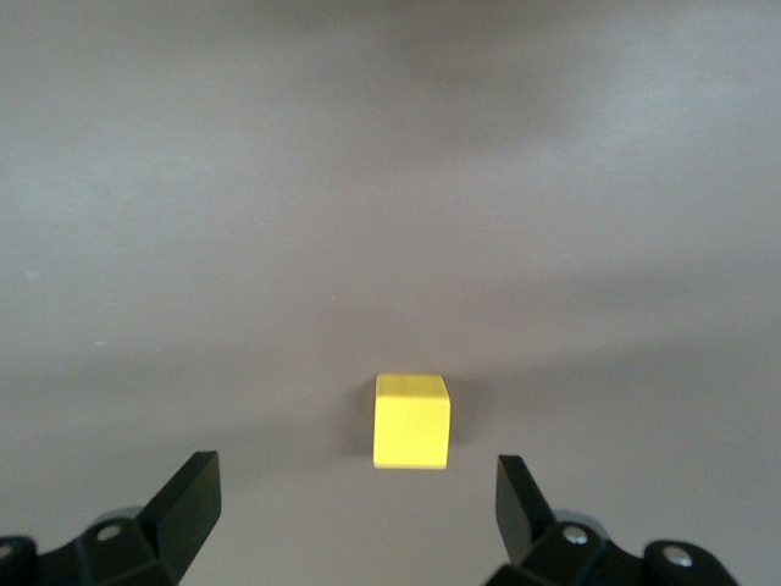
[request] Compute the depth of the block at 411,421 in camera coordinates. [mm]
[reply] 310
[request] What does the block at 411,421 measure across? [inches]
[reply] 1.9
